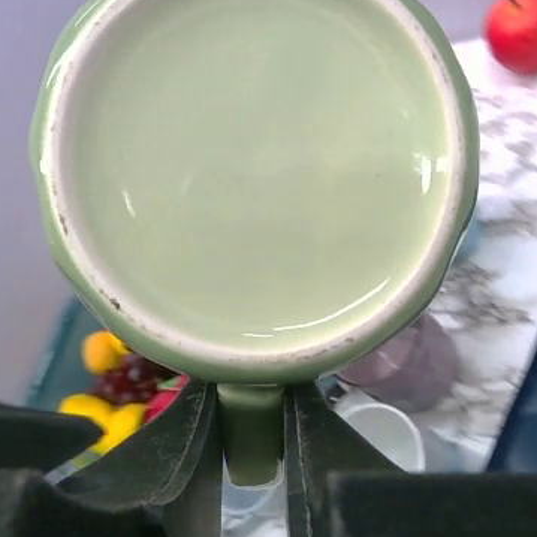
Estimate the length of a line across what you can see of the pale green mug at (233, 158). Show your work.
Physical size ≈ 8.5 cm
Edges: (76, 16), (411, 319)
Size in pixels = √((411 − 76)² + (319 − 16)²) = 452 px
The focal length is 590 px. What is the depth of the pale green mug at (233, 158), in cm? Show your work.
Depth = focal length × physical size ÷ size in pixels = 590 × 8.5 ÷ 452 = 11.1 cm
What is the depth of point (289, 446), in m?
0.092
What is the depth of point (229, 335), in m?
0.112
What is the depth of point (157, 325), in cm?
11.0
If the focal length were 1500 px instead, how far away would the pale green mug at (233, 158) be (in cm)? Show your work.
Depth = focal length × physical size ÷ size in pixels = 1500 × 8.5 ÷ 452 = 28.2 cm
